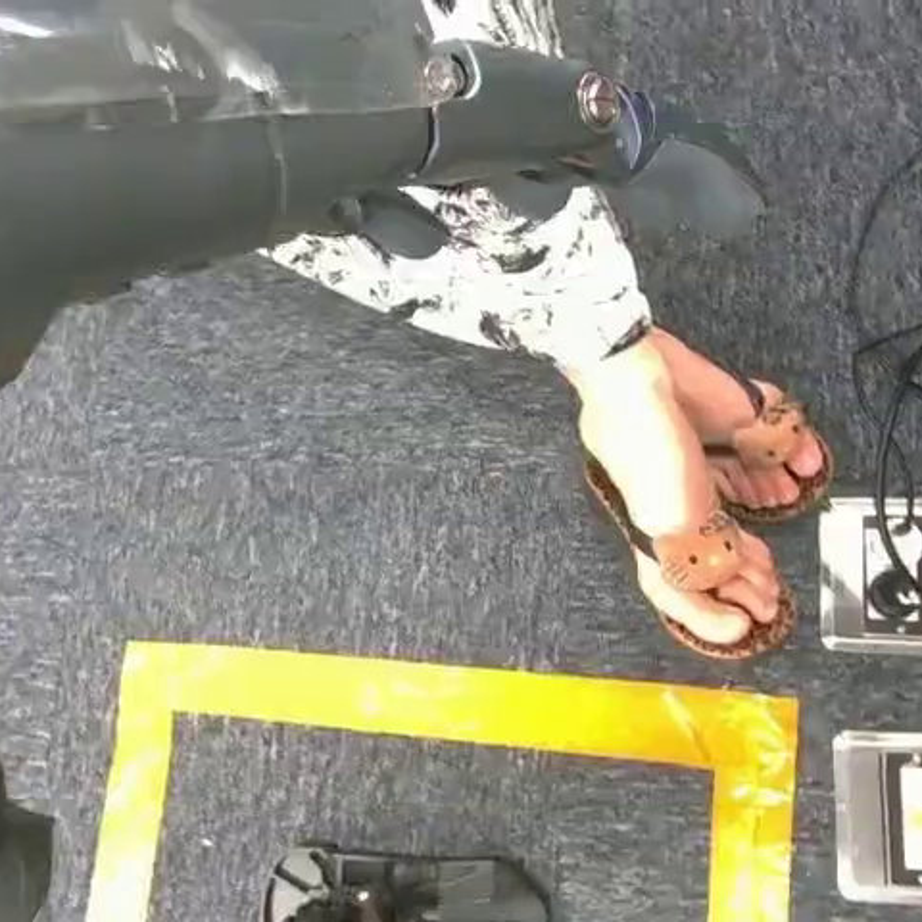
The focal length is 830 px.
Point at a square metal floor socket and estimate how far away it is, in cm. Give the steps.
Position in the image: (882, 619)
Opposite edges: (903, 500), (903, 654)
Apparent size = 654 - 500 = 154 px
True size ≈ 12.1 cm
Depth = focal length * true size / apparent size = 830 * 12.1 / 154 = 65.2 cm
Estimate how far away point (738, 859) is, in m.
0.645
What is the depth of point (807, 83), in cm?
74.1
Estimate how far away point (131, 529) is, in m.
0.820
